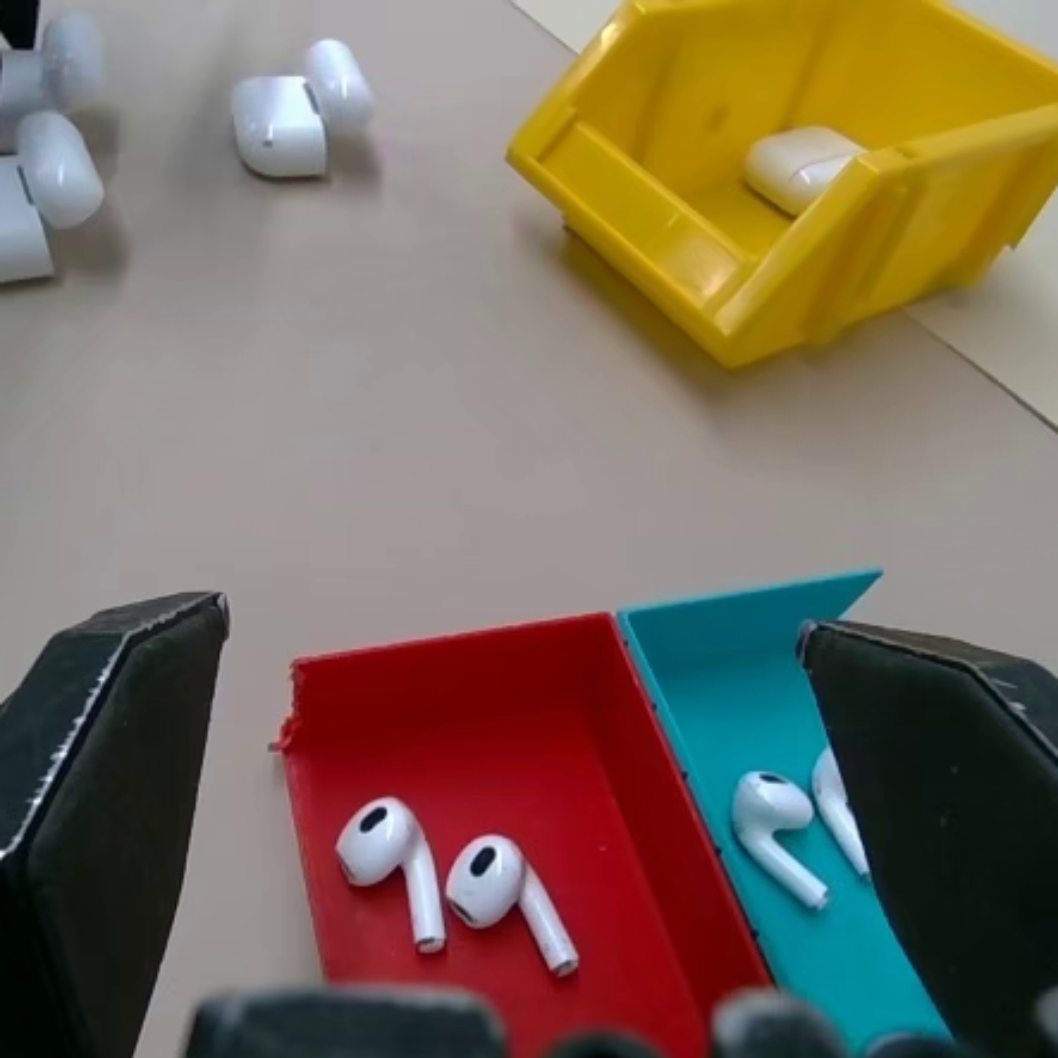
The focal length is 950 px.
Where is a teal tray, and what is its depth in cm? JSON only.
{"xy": [705, 634], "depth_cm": 22.2}
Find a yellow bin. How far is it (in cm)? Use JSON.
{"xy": [667, 144], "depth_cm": 35.4}
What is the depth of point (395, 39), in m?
0.436
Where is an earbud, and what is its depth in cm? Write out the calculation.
Pixel: (380, 841)
Edges: (352, 817), (441, 907)
Span in pixels = sqrt((441 - 352)^2 + (907 - 817)^2) = 127 px
True span: about 2.5 cm
Depth = focal length * true span / span in pixels = 950 * 2.5 / 127 = 18.7 cm
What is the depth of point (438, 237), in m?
0.340
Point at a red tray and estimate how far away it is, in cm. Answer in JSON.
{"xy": [524, 734], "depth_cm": 21.3}
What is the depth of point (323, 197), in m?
0.348
